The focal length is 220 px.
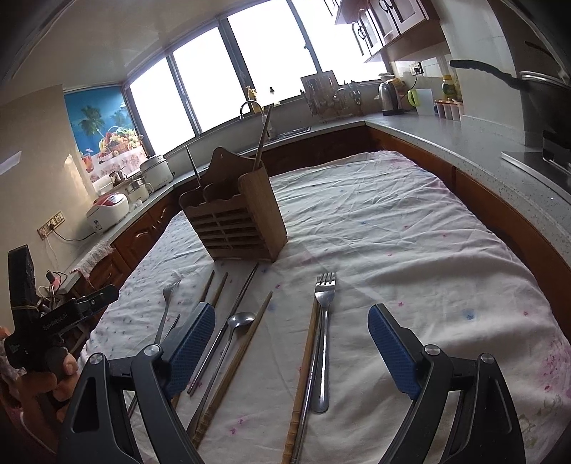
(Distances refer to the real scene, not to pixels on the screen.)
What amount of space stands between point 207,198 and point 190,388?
263 mm

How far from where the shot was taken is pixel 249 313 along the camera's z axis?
0.870 ft

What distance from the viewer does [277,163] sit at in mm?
1341

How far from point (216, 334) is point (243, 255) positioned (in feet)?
0.486

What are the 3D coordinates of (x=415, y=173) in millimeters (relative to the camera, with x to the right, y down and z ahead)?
(290, -165, 429)

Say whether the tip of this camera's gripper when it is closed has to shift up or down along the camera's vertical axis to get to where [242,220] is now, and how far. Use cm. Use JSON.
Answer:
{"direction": "up", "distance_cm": 7.2}

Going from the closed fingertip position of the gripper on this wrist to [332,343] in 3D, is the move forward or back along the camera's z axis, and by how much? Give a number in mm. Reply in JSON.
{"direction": "forward", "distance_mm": 67}

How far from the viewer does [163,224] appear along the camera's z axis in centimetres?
134.1

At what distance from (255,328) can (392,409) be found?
0.173 m

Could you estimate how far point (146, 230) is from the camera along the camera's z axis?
117.9 cm

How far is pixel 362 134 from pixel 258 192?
115.6cm

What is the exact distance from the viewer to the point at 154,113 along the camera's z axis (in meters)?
1.765

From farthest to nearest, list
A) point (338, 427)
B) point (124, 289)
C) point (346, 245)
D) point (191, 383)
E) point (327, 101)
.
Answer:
point (327, 101)
point (124, 289)
point (346, 245)
point (191, 383)
point (338, 427)

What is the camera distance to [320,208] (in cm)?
43.5

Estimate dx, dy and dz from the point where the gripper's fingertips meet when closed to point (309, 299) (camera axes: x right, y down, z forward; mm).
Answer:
(22, 29, 127)

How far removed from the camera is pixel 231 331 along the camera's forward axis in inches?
9.59

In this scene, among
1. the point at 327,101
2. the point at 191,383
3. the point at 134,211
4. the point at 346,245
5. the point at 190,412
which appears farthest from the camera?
the point at 327,101

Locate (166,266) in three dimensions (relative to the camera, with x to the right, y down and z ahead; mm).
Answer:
(-290, 51, 459)

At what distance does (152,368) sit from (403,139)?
0.829 metres

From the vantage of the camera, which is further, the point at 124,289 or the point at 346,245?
the point at 124,289

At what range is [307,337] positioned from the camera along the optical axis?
0.211 meters

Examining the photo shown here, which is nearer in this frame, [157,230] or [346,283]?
[346,283]

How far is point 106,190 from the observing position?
4.341 ft

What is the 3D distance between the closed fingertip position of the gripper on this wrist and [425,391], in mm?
92

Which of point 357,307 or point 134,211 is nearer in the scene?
point 357,307

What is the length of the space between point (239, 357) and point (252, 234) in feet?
0.576

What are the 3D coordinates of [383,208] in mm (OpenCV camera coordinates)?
(164, -63, 357)
